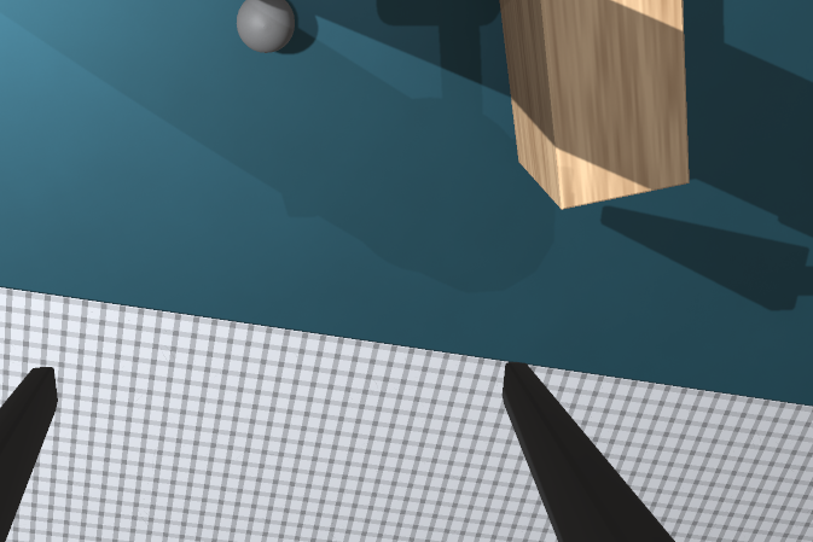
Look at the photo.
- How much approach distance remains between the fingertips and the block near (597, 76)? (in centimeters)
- Roughly 21.7 cm.
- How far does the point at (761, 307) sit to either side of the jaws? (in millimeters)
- Right by 275 mm.
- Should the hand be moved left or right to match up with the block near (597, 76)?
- Right.
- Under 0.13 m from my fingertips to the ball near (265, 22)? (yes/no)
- No.
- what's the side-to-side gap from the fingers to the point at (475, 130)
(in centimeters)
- Right by 10.2 cm.
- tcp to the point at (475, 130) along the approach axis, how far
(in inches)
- Roughly 11.6 in.
